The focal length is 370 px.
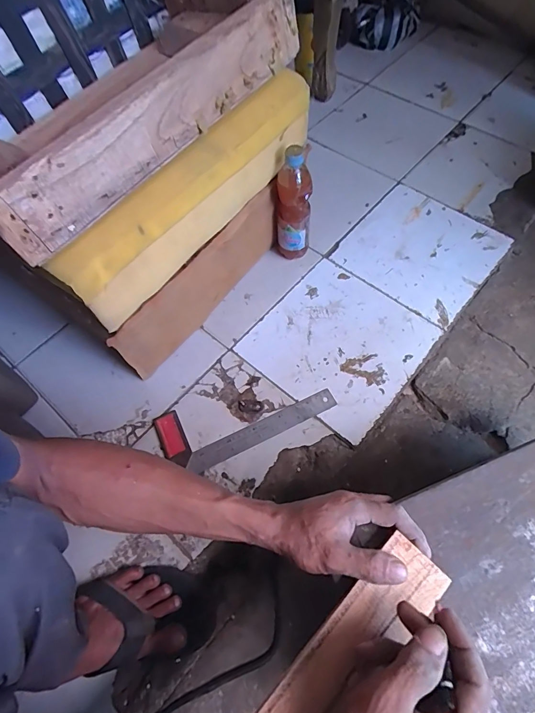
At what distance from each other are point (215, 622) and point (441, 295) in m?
0.693

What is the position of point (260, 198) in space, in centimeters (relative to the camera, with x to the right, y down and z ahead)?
(-1.3, -28.8, 68.4)

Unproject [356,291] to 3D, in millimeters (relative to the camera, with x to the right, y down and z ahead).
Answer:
(183, -134, 770)

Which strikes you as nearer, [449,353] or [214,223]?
[214,223]

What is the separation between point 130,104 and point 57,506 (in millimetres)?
432

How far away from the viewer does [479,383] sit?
0.683 meters

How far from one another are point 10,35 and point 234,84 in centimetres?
30.3

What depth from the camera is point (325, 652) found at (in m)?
0.312

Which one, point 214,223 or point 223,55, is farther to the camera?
point 214,223

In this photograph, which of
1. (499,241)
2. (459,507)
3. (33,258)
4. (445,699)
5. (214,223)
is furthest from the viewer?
(499,241)

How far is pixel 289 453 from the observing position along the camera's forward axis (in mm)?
636

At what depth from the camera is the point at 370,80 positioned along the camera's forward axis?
111.1 cm

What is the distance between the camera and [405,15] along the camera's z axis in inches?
45.37

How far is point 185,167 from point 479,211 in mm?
687

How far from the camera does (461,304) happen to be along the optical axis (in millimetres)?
748

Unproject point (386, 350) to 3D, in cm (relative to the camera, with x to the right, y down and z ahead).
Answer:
(22.5, -1.0, 70.6)

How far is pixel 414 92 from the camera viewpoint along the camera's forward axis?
3.495 feet

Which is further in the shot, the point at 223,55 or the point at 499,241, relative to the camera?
the point at 499,241

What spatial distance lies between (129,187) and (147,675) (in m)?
0.654

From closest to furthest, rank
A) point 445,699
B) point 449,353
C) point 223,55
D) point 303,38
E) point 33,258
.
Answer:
point 445,699
point 33,258
point 223,55
point 449,353
point 303,38

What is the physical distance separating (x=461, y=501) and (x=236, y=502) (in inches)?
8.81

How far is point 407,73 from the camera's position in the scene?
1111 millimetres

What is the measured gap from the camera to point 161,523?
365mm
